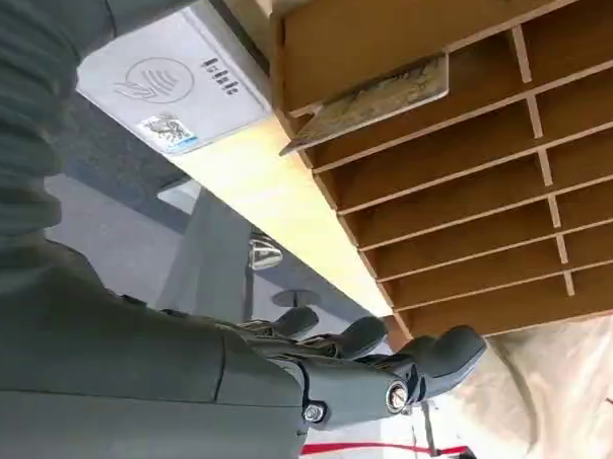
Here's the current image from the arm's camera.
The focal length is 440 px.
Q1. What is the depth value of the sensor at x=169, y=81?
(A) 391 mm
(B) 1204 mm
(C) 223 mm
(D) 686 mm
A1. (C)

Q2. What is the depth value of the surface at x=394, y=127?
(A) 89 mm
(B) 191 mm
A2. (B)

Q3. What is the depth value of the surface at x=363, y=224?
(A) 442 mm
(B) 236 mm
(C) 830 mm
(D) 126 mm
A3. (B)

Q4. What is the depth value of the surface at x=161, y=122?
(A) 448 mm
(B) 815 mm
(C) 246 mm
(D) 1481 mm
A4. (C)

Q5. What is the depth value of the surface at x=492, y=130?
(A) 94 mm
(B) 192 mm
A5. (B)

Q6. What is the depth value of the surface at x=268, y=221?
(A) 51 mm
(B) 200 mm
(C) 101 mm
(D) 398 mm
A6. (D)

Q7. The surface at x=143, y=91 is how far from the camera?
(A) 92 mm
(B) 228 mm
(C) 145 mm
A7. (B)

